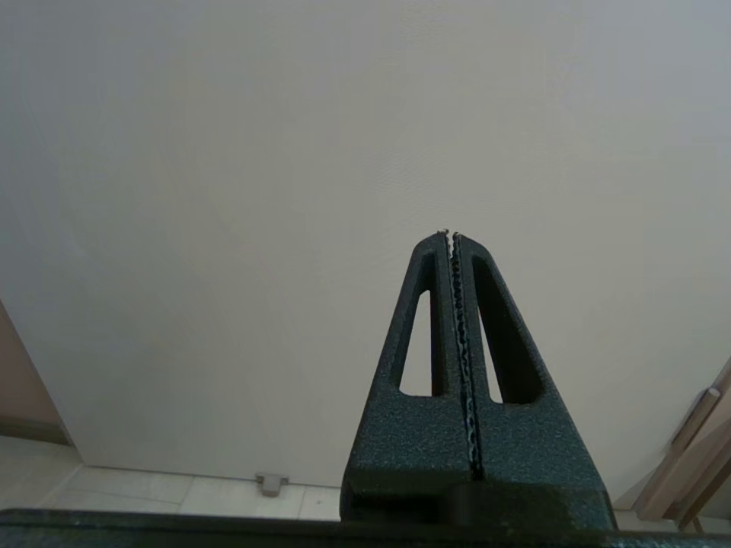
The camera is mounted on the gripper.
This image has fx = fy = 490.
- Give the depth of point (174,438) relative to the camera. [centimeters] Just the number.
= 78.6
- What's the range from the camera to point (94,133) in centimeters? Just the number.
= 49.1
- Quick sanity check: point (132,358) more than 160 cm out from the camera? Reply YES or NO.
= NO.
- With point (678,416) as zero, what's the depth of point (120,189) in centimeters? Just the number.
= -9.5
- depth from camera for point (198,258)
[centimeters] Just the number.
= 56.3
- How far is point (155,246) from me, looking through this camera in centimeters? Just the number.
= 56.0
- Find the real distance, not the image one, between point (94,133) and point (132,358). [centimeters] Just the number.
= 31.7
